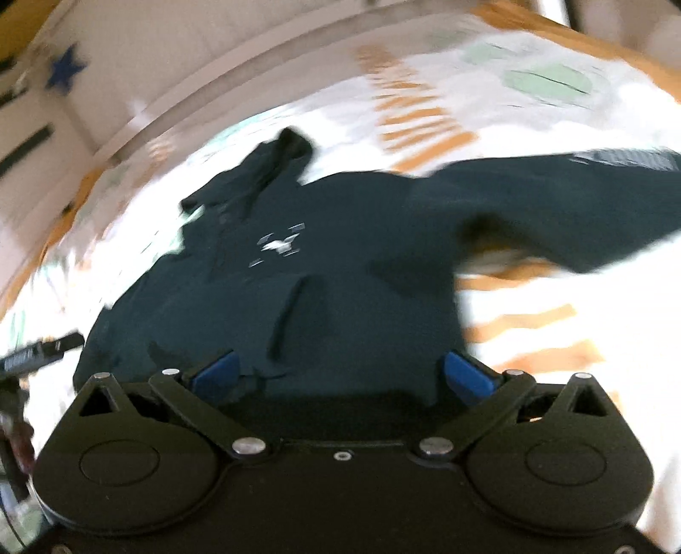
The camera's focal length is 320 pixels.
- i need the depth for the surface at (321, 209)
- 295 mm.
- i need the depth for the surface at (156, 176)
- 833 mm.
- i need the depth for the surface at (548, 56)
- 363 mm.
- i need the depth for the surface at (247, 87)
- 901 mm.
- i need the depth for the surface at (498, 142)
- 261 mm.
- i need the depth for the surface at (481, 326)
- 166 mm.
